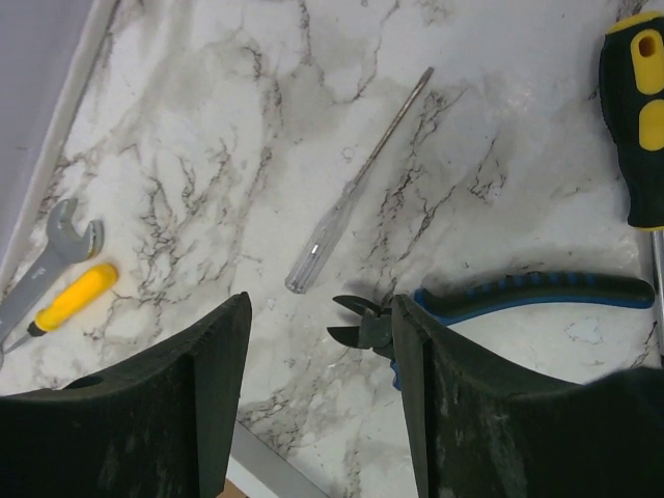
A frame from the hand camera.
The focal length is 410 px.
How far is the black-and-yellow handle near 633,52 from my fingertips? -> Roughly 15.0cm.
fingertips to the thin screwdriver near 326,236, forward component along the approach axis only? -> 7.5cm or so.
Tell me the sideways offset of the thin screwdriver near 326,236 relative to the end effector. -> Close to 0.1cm to the right.
